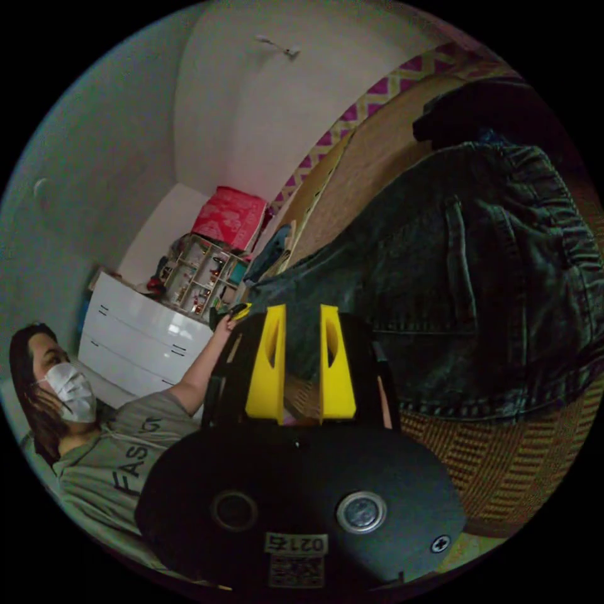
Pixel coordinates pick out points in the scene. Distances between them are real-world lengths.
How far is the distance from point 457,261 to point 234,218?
3.066 metres

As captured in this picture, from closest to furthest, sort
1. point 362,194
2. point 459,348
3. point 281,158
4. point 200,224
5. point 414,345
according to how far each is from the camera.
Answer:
1. point 459,348
2. point 414,345
3. point 362,194
4. point 281,158
5. point 200,224

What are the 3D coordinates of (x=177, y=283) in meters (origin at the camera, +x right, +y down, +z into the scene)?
(-2.176, -0.421, 2.646)

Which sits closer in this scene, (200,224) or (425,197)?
(425,197)

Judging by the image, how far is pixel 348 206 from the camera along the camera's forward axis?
0.538 metres

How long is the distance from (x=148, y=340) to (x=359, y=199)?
284.8 centimetres

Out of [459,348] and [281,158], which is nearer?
[459,348]

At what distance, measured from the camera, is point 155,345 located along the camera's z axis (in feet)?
6.430

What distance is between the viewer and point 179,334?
7.095 feet

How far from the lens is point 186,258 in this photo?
8.736ft

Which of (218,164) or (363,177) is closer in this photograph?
(363,177)

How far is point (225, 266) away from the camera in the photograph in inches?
113.34

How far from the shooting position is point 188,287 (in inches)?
104.46

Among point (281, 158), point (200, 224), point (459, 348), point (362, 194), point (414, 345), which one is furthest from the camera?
point (200, 224)

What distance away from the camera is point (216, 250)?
9.187 ft

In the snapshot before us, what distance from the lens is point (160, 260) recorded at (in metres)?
2.398

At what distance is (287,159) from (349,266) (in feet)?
7.415

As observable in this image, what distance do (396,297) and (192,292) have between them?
10.786ft

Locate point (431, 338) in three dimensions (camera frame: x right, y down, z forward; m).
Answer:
(0.143, 0.034, 0.164)

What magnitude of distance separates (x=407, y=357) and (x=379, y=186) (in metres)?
0.484

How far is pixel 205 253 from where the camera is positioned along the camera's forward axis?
2786 millimetres

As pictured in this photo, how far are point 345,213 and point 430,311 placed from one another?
47.7 centimetres

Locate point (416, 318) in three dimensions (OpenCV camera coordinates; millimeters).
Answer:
(141, 13, 192)
